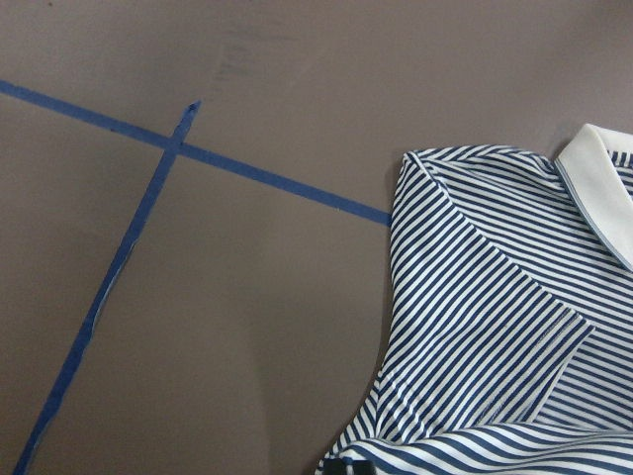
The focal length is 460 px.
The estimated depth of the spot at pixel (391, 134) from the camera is 36.2cm.
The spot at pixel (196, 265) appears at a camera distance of 32.4cm.
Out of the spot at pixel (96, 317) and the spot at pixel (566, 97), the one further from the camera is the spot at pixel (566, 97).
